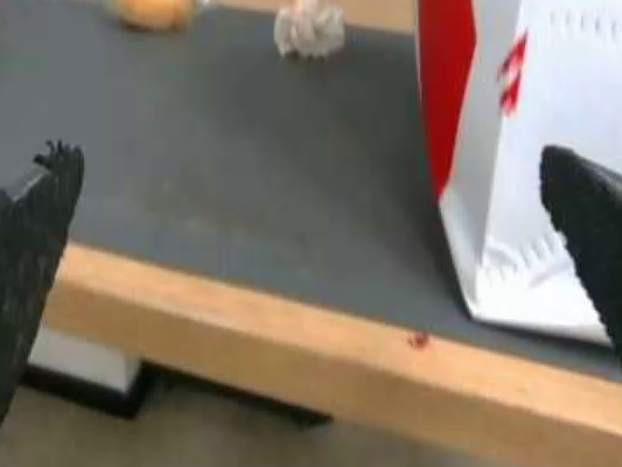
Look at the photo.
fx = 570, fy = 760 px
measured depth of the point at [328, 164]: 34.1cm
measured depth of the point at [75, 399]: 119.0cm
measured depth of the point at [221, 415]: 122.1cm
measured depth of the point at [344, 153]: 35.4cm
measured depth of the point at [166, 434]: 116.4cm
measured depth of the point at [222, 263]: 25.8cm
the point at [286, 415] z distance from camera: 125.2cm
